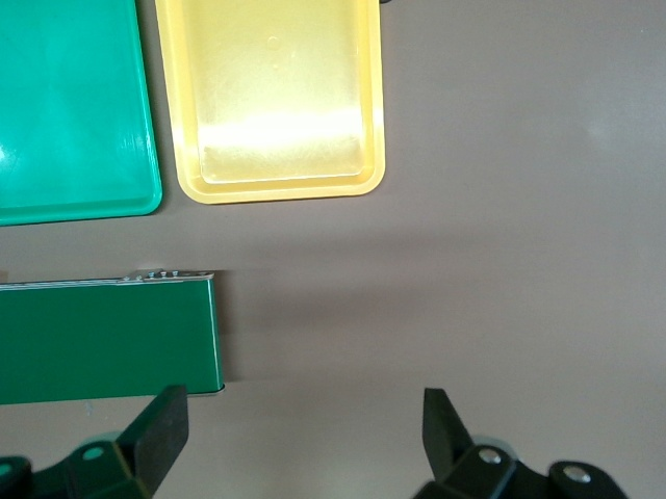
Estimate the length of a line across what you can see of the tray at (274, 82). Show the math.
Actual size ≈ 26.3 cm
Opposite edges: (169, 102), (381, 95)
Size in the image = √((381 − 169)² + (102 − 95)²) = 212 px
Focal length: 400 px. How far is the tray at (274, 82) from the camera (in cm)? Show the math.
Distance from the camera = focal length × actual size / size in the image = 400 × 26.3 / 212 = 49.6 cm
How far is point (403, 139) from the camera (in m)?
0.537
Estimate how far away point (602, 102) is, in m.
0.541
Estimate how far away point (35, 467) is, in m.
0.596
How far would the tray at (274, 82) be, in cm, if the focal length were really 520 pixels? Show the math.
Distance from the camera = focal length × actual size / size in the image = 520 × 26.3 / 212 = 64.5 cm
